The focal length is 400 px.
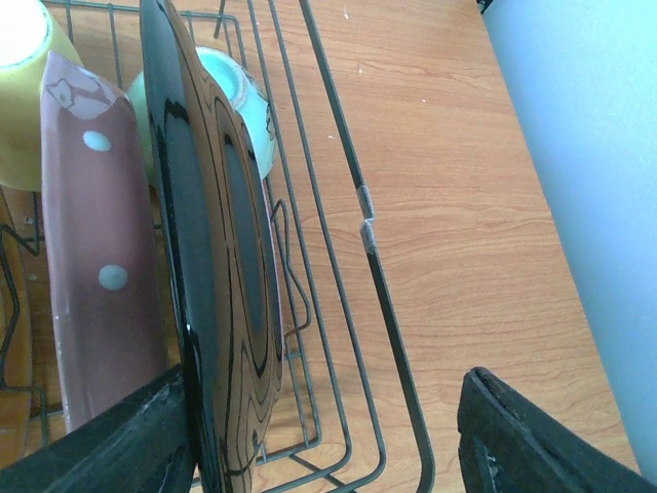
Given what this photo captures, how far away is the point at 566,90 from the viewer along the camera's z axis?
0.492m

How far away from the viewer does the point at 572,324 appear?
0.401 m

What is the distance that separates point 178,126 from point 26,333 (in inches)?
9.43

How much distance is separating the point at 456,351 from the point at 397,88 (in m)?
0.278

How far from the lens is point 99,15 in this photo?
13.47 inches

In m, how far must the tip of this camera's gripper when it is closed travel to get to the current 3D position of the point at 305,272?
0.230

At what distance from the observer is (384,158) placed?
0.394m

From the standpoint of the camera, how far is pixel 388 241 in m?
0.361

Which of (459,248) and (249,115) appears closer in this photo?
(249,115)

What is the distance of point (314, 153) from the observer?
0.368 metres

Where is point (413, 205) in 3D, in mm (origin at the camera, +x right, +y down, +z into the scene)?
(81, -37, 385)

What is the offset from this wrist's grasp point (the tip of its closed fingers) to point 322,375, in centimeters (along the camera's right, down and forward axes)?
(-0.5, 6.5, 20.4)

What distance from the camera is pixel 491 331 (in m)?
0.365

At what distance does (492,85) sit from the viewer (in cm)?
49.4

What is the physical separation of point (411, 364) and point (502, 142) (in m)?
0.288

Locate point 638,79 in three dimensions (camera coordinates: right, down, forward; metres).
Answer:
(0.325, -0.173, 0.417)

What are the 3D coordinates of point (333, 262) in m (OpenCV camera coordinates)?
(0.004, 0.014, 0.319)

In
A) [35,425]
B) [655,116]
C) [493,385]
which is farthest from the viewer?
[655,116]

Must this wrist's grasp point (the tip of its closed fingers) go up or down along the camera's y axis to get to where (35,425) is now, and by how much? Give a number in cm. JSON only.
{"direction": "down", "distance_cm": 7.4}

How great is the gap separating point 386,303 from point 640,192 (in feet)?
1.089

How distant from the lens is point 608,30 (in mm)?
444

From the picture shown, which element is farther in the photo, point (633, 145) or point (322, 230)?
point (633, 145)

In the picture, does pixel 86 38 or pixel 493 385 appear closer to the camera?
pixel 493 385

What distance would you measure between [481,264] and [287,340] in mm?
207

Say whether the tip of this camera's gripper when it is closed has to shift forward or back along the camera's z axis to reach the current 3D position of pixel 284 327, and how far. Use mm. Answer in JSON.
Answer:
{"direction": "forward", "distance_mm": 206}

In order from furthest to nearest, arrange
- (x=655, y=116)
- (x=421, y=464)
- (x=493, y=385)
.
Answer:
(x=655, y=116) > (x=421, y=464) > (x=493, y=385)

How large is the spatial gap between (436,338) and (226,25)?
352mm
